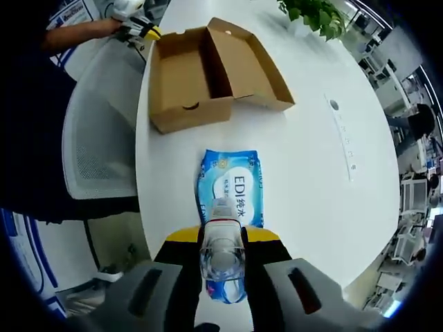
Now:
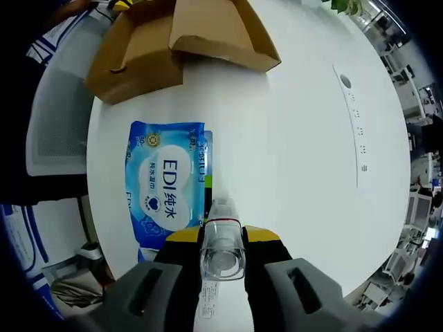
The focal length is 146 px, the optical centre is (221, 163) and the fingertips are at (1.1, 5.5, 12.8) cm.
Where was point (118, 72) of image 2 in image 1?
[188, 109]
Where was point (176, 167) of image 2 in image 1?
[244, 181]
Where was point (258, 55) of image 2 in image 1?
[283, 102]
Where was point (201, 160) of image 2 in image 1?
[260, 174]
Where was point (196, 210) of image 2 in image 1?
[259, 209]
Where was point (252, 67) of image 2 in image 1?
[276, 109]
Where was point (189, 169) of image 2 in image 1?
[252, 182]
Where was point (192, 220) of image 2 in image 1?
[254, 217]
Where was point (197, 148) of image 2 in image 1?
[256, 167]
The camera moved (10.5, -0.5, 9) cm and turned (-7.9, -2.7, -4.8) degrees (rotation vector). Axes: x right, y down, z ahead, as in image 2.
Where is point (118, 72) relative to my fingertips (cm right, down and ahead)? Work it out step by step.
Same point in image 1: (188, 109)
Lens distortion: too large to triangulate
Estimated depth ≈ 13.3 cm
Right of the camera ≈ -14.4 cm
Down from the camera ≈ -12.5 cm
Offset = (right, down, depth) - fingertips = (-14.4, -12.5, 13.3) - (1.1, 5.5, 12.8) = (-15.5, -18.0, 0.5) cm
Is that point where the fingertips would close? no
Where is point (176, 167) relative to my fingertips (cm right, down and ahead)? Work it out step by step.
Same point in image 1: (244, 181)
Lens distortion: small
Corrected for the turn = (244, 181) rotated by (7.9, 2.7, 4.8) degrees = (250, 163)
Shift in x = 250 - 176 = 74 px
Pixels from centre = 250 - 221 = 29 px
Depth = (focal length · move right - pixels from centre · move ahead) / shift = (146 · 10.5 - 29 · 9) / 74 = (1533 - 261) / 74 = 1272 / 74 = 17.2 cm
Right of the camera ≈ -5.5 cm
Down from the camera ≈ 0.5 cm
Offset = (right, down, depth) - fingertips = (-5.5, 0.5, 17.2) - (1.1, 5.5, 12.8) = (-6.6, -5.0, 4.4) cm
Is that point where the fingertips would close? no
